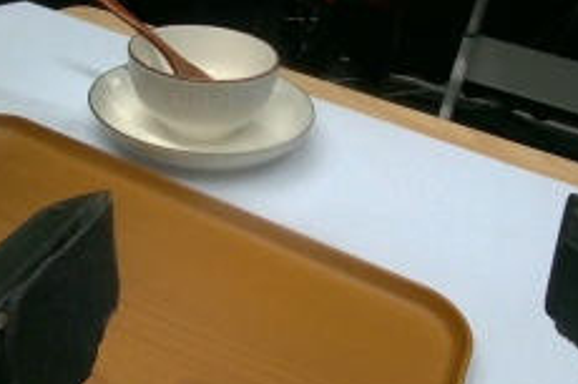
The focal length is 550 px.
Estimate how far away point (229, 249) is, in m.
0.332
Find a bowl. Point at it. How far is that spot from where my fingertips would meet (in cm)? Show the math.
Where the fingertips would meet: at (320, 240), depth ~ 11.2 cm
Bowl: at (202, 109), depth ~ 38.0 cm
Forward = object depth - fingertip depth = 38.0 - 11.2 = 26.8 cm
Right of the fingertips ~ -6.1 cm
Down from the fingertips ~ -7.2 cm
Total distance = sqrt(forward**2 + right**2 + down**2) = sqrt(26.8**2 + (-6.1)**2 + (-7.2)**2) = 28.4 cm
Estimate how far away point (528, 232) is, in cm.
39.5
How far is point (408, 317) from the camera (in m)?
0.302
